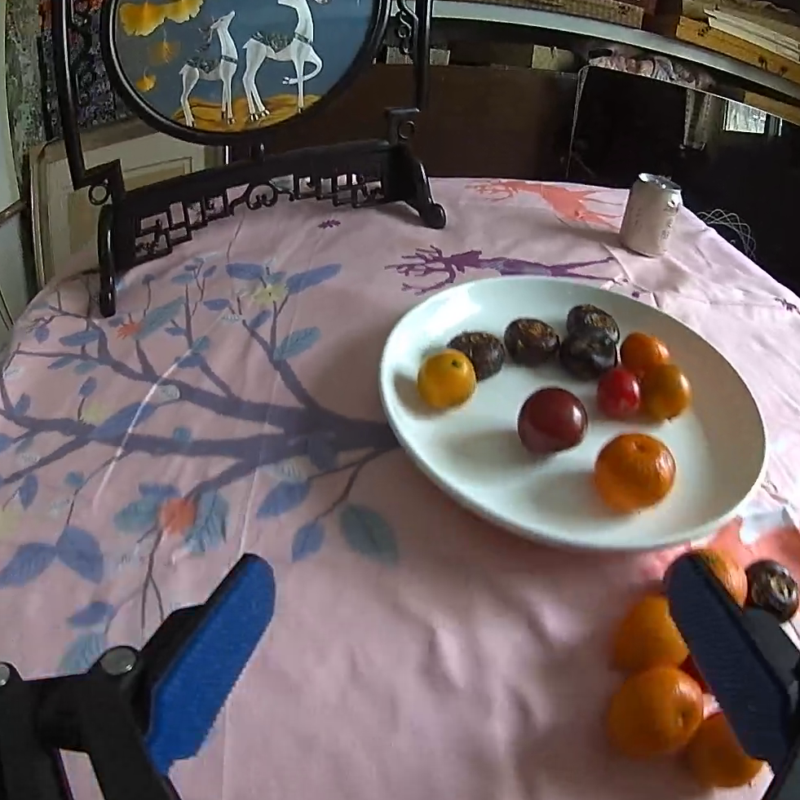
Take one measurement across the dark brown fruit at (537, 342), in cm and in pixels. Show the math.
Actual size ≈ 3.9 cm
Endpoints: (505, 342), (559, 342)
Size in the image = 559 - 505 = 54 px
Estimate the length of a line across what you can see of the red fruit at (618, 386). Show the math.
Actual size ≈ 3.3 cm
Endpoints: (618, 367), (618, 418)
Size in the image = 418 - 367 = 51 px
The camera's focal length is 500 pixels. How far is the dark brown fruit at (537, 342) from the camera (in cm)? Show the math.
Depth = focal length · actual size / size in the image = 500 · 3.9 / 54 = 36.1 cm
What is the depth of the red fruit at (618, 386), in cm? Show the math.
Depth = focal length · actual size / size in the image = 500 · 3.3 / 51 = 32.4 cm
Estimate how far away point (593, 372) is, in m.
0.340
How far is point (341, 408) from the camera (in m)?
0.314
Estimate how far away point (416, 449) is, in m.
0.247
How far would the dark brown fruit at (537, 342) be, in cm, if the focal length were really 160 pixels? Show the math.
Depth = focal length · actual size / size in the image = 160 · 3.9 / 54 = 11.6 cm
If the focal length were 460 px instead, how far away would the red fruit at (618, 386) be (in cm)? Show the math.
Depth = focal length · actual size / size in the image = 460 · 3.3 / 51 = 29.8 cm
